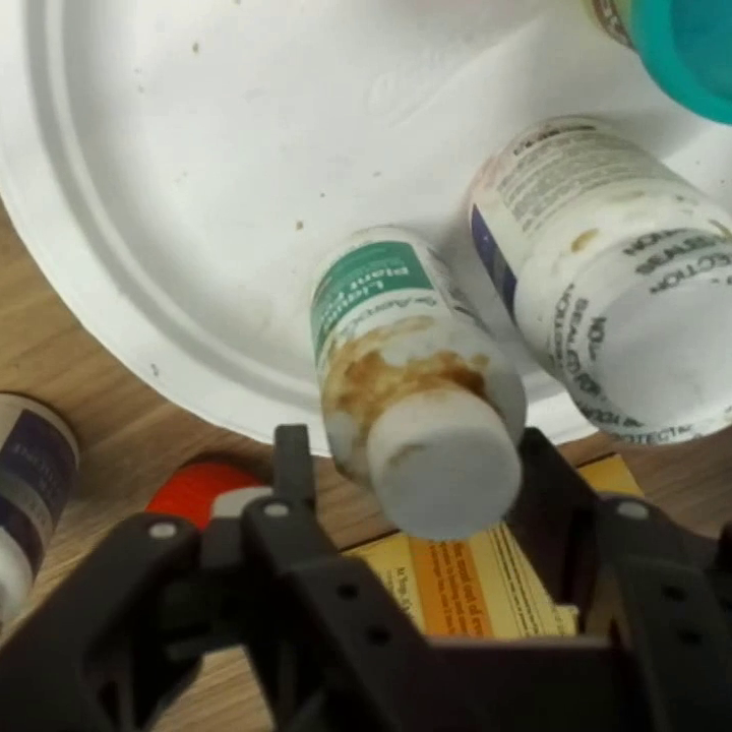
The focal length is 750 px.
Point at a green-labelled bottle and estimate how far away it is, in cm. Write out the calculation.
Location: (392, 336)
Opposite edges: (330, 447), (489, 334)
Size in the image = √((489 - 330)² + (447 - 334)²) = 195 px
True size ≈ 4.0 cm
Distance = focal length × true size / size in the image = 750 × 4.0 / 195 = 15.4 cm
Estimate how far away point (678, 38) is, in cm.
13.6
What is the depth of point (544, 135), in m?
0.178
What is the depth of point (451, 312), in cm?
15.9
